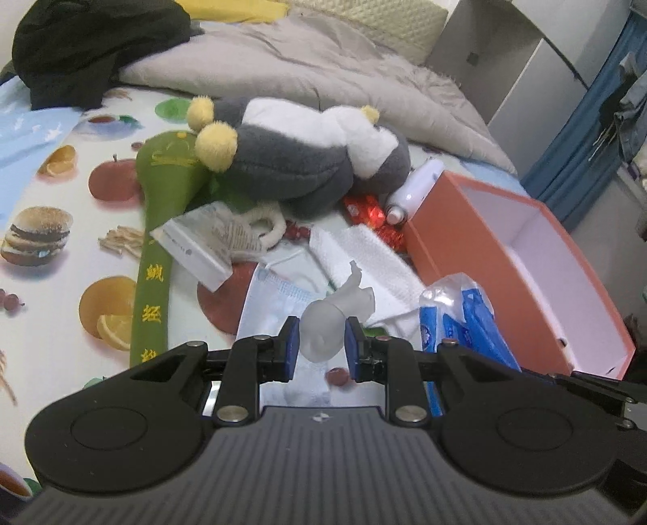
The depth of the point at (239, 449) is 4.8 centimeters.
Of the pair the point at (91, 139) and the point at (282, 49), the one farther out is the point at (282, 49).
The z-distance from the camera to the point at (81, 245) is 23.5 centimeters.
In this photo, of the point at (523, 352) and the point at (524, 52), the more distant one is the point at (524, 52).
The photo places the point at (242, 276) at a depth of 29.0 centimeters.
